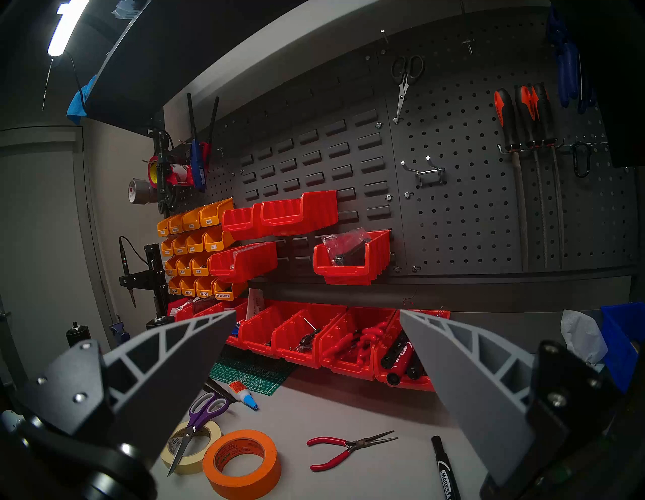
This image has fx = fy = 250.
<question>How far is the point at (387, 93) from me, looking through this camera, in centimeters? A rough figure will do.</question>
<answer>47</answer>
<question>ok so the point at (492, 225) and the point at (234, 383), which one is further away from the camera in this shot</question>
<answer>point at (234, 383)</answer>
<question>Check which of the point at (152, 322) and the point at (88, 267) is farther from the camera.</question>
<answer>point at (88, 267)</answer>
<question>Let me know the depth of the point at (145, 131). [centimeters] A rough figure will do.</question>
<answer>92</answer>
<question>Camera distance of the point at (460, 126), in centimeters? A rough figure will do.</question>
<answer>41</answer>
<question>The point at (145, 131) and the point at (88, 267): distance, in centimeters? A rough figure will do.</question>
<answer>165</answer>
